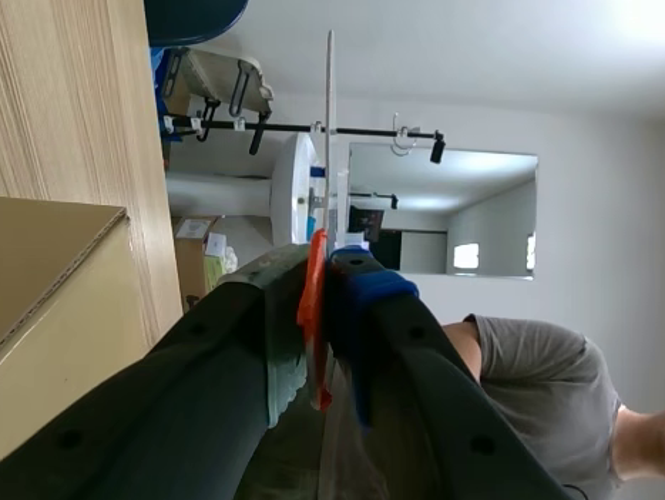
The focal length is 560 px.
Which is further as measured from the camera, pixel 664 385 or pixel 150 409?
pixel 664 385

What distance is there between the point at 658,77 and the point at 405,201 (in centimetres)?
119.0

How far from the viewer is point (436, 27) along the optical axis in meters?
1.68

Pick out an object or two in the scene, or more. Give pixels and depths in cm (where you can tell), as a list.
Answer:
- person (595, 395): 86.3 cm
- disc (332, 123)

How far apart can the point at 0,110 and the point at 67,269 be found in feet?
0.59

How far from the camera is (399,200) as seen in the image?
2640 millimetres

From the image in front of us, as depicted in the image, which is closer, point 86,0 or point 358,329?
point 358,329

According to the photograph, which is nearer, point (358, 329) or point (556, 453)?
point (358, 329)

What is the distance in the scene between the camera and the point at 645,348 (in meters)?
2.20

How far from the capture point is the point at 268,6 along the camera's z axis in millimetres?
1648

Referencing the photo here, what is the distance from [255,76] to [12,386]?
188.6 cm

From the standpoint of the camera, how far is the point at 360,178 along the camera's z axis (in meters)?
2.56

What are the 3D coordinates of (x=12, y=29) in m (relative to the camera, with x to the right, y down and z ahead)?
(-0.161, -0.111, 0.289)

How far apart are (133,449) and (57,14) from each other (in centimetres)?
33.5

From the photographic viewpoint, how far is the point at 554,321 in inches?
88.32

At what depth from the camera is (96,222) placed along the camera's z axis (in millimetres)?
170

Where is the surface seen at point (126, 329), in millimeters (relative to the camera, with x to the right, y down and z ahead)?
(-67, 26, 186)

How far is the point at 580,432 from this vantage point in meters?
0.86
